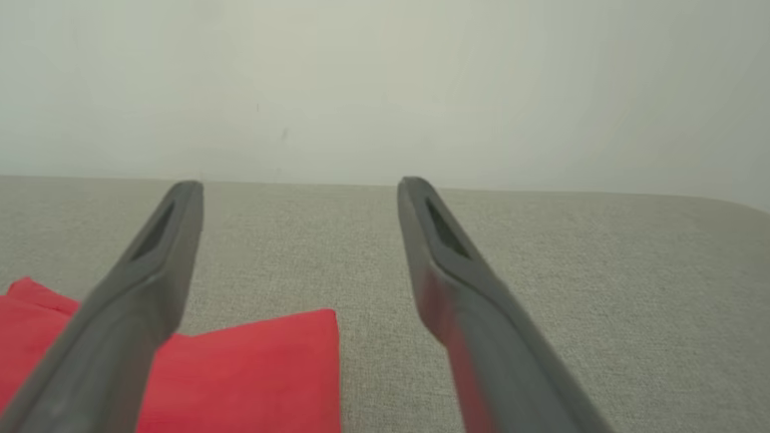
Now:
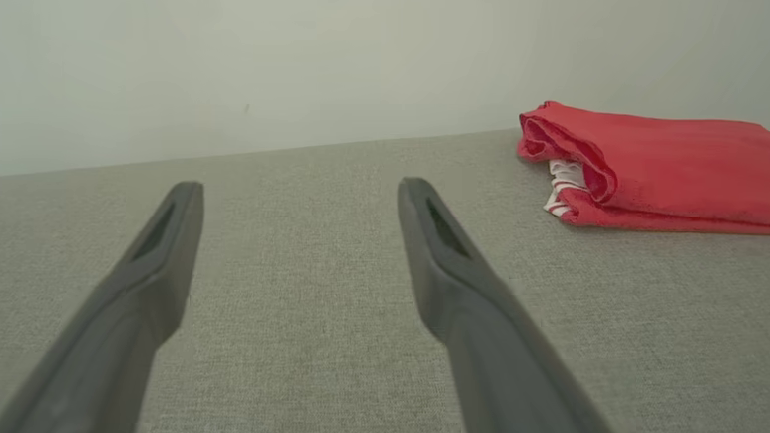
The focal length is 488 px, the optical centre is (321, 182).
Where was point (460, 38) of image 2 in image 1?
[515, 88]
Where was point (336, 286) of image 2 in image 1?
[365, 361]
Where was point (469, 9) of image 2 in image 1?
[528, 59]
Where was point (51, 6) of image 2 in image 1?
[102, 11]
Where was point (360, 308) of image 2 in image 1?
[390, 393]
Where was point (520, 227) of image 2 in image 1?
[572, 316]
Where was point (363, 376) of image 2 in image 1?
out of view
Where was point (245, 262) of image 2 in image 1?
[269, 317]
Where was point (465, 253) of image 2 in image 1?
on the gripper
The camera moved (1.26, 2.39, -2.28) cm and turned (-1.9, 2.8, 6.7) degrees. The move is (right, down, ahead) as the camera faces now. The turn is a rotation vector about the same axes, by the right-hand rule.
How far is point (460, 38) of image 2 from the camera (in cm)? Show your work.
Same point in image 1: (515, 88)
Lens distortion: small
With the camera's turn undone = (515, 88) rotated by (1.9, -2.8, -6.7) degrees = (476, 52)
Parallax in x = 476 - 460 = 16 px
Pixels from centre = 476 - 321 = 155 px
Depth = (focal length * move right - pixels from centre * move ahead) / parallax = (488 * 1.26 - 155 * (-2.28)) / 16 = (614.88 - (-353.4)) / 16 = 968.28 / 16 = 60.5 cm
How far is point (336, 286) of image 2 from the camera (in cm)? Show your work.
Same point in image 1: (365, 361)
Lens distortion: small
With the camera's turn undone = (365, 361) rotated by (1.9, -2.8, -6.7) degrees = (360, 337)
Parallax in y = 337 - 286 = 51 px
Pixels from centre = 337 - 182 = 155 px
Depth = (focal length * move down - pixels from centre * move ahead) / parallax = (488 * 2.39 - 155 * (-2.28)) / 51 = (1166.32 - (-353.4)) / 51 = 1519.72 / 51 = 29.8 cm
